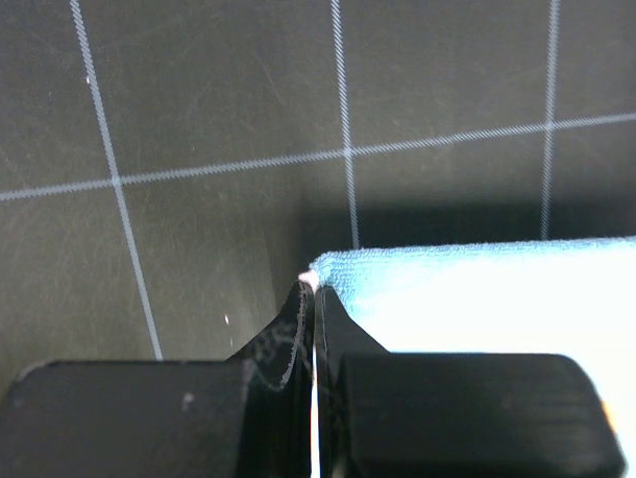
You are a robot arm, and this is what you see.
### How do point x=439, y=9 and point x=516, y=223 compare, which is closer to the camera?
point x=439, y=9

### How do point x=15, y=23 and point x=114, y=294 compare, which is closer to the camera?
point x=15, y=23

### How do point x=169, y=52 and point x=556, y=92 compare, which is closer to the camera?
point x=169, y=52

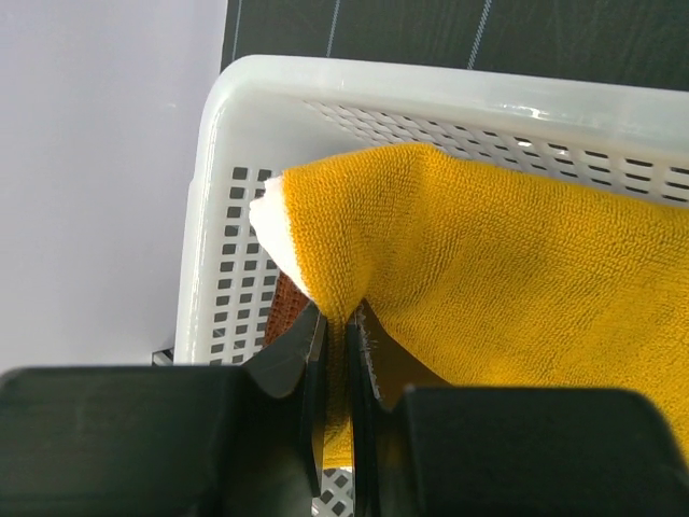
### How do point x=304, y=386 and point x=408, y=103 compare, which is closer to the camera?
point x=304, y=386

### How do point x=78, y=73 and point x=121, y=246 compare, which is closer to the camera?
point x=78, y=73

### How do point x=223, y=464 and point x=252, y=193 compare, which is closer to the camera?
point x=223, y=464

